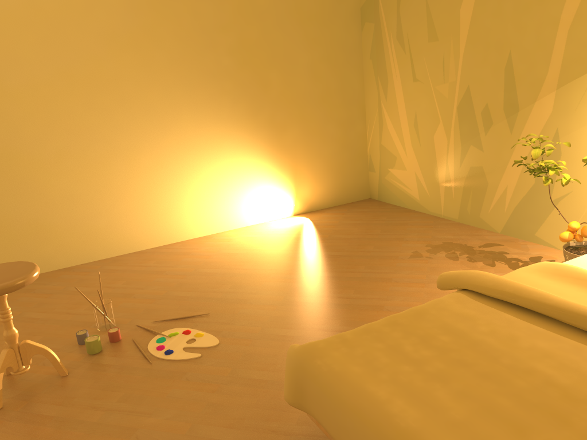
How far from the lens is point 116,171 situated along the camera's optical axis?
3950 mm

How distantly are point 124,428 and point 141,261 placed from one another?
2.04 meters

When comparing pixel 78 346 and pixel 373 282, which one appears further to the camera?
pixel 373 282

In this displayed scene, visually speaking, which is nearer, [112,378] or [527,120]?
[112,378]

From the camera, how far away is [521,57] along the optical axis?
10.8 ft

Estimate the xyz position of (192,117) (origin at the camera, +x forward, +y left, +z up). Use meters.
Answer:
(4.15, 0.83, 0.84)

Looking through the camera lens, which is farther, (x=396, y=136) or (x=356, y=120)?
(x=356, y=120)

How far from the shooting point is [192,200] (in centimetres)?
429

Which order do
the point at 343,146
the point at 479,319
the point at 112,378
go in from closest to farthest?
the point at 479,319, the point at 112,378, the point at 343,146

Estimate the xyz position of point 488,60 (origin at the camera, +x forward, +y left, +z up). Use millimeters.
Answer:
(3544, -1357, 1113)

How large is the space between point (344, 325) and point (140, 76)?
8.27 feet

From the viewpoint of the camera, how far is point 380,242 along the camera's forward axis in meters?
3.83

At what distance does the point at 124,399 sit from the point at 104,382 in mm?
201

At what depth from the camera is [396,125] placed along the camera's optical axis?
4.56 metres

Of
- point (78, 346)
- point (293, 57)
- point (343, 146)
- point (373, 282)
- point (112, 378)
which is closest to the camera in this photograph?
point (112, 378)

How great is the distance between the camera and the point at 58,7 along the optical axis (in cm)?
355

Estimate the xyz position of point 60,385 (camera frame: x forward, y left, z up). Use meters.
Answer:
(2.32, 1.06, -0.76)

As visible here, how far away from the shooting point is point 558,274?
195 centimetres

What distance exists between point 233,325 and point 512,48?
2531 mm

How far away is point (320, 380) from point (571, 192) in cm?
247

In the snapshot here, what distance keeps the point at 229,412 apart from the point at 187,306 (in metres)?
1.11

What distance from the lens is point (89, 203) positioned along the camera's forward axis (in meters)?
3.91

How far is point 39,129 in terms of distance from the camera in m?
3.65
